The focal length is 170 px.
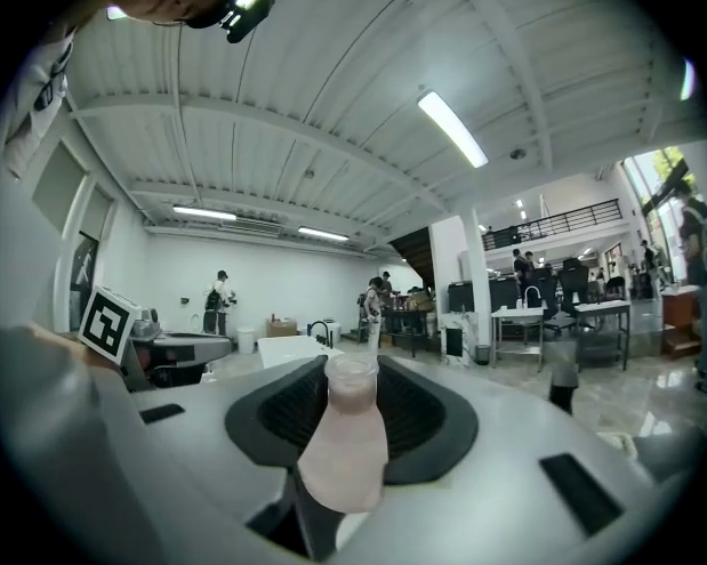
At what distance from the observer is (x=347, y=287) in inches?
241.25

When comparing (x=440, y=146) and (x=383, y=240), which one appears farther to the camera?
(x=383, y=240)

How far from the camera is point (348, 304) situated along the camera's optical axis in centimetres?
608.0

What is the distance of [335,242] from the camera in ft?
18.957

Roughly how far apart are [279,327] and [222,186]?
3221mm

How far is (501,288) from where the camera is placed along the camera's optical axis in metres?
2.665

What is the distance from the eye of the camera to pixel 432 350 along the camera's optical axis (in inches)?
141.23

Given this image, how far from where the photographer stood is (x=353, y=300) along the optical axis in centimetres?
620.1

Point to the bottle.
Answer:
[342,446]

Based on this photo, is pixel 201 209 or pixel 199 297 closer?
pixel 201 209

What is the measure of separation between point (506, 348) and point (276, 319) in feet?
17.315

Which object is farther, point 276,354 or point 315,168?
point 315,168

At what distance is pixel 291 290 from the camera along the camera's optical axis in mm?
5061

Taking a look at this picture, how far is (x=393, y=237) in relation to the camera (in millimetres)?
4725

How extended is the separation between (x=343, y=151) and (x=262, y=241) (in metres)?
3.542

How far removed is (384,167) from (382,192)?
0.858 meters

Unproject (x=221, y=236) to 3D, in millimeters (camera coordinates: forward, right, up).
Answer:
(3742, -3437, 1155)

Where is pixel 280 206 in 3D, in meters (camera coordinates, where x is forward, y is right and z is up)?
(3.237, -1.520, 1.581)
